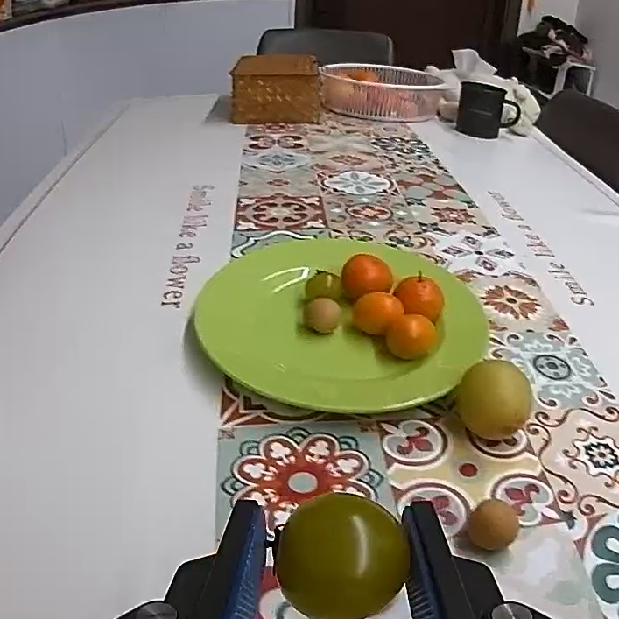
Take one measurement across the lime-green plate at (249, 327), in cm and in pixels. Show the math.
True size ≈ 21.7 cm
Edge pixels: (194, 307), (487, 344)
Size in pixels = √((487 - 194)² + (344 - 307)²) = 295 px
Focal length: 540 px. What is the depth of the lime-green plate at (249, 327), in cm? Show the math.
Depth = focal length · true size / size in pixels = 540 · 21.7 / 295 = 39.7 cm
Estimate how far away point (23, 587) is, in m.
0.236
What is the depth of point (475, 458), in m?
0.324
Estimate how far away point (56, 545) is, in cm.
25.9
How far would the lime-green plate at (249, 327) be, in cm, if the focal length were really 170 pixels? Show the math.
Depth = focal length · true size / size in pixels = 170 · 21.7 / 295 = 12.5 cm
